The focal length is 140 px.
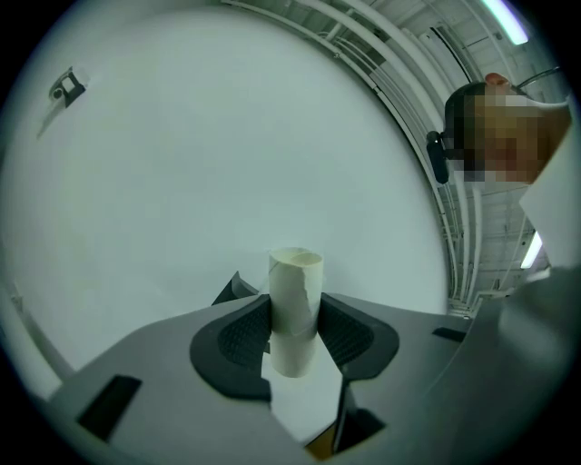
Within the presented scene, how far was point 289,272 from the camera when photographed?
0.260 feet

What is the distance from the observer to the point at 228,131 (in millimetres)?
271

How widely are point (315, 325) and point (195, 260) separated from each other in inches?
9.77

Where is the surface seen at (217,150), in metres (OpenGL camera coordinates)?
(-0.164, 0.181, -0.260)

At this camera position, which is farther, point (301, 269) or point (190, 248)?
point (190, 248)

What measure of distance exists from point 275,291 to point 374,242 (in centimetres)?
49.4

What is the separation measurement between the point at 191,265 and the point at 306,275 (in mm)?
255

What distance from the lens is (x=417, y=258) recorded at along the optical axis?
0.669 metres

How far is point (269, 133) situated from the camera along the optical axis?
31.5cm

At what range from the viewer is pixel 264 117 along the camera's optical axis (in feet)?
1.027

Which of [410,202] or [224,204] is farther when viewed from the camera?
[410,202]

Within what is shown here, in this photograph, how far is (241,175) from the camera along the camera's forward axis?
0.924ft

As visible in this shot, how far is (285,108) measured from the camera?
34.4cm

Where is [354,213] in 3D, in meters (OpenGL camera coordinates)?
(0.210, 0.056, -0.424)

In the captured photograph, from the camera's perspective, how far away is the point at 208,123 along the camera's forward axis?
0.250 meters

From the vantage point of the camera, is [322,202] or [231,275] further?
[322,202]

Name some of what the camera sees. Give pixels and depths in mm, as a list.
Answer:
- empty cardboard tube [292, 273]: 79 mm

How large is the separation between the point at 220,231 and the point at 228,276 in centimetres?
9.4
